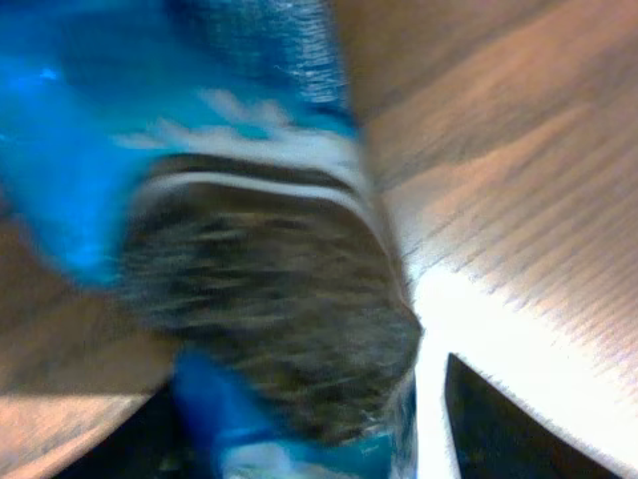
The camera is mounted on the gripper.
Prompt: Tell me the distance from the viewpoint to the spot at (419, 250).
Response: Around 100mm

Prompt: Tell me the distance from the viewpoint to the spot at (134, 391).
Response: Around 98mm

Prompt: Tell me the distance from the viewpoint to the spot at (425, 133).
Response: Around 91mm

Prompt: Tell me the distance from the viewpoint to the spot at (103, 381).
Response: Around 95mm

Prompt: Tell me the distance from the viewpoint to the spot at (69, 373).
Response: Around 92mm

